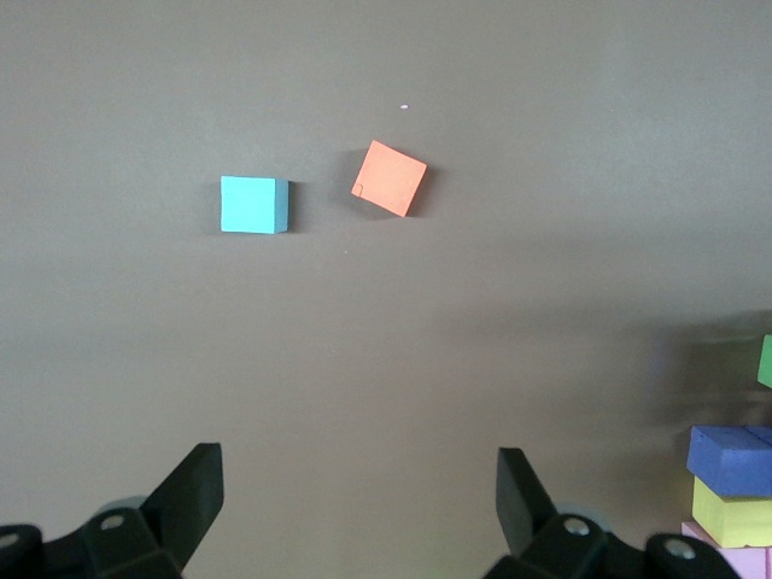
If you sort the orange block at 390,175 and the blue block at 256,202 by x ascending, which is at index 0, the blue block at 256,202 or the orange block at 390,175?
[A] the blue block
[B] the orange block
=> A
Panning a tight window horizontally from the blue block at 256,202 toward the orange block at 390,175: is that a pan to the left or right?
[A] right
[B] left
=> A
